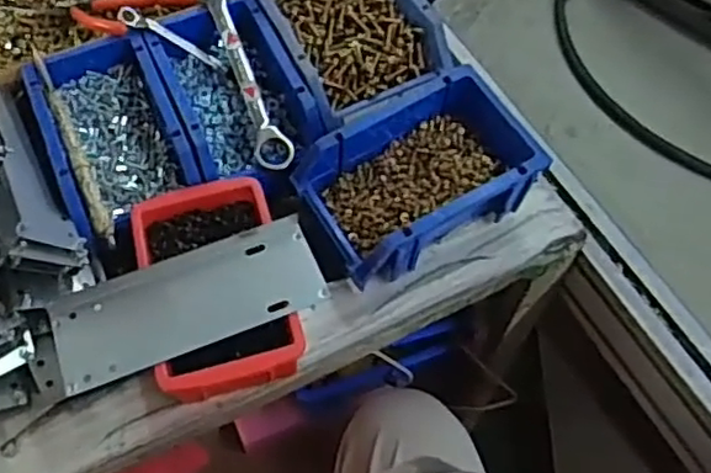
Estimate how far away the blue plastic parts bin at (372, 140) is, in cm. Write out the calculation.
Edges: (322, 230), (515, 118)
Physical size across the line of sight ~ 16.8 cm
Apparent size = sqrt((515 - 322)**2 + (230 - 118)**2) = 223 px
Focal length ~ 750 px
Depth = focal length * physical size / apparent size = 750 * 16.8 / 223 = 56.5 cm
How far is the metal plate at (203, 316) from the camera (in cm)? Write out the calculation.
Edges: (56, 352), (314, 257)
Physical size across the line of sight ~ 18.5 cm
Apparent size = sqrt((314 - 56)**2 + (352 - 257)**2) = 275 px
Depth = focal length * physical size / apparent size = 750 * 18.5 / 275 = 50.5 cm
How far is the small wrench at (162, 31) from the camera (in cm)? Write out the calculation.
Edges: (117, 11), (225, 65)
Physical size across the line of sight ~ 10.1 cm
Apparent size = sqrt((225 - 117)**2 + (65 - 11)**2) = 121 px
Depth = focal length * physical size / apparent size = 750 * 10.1 / 121 = 62.6 cm
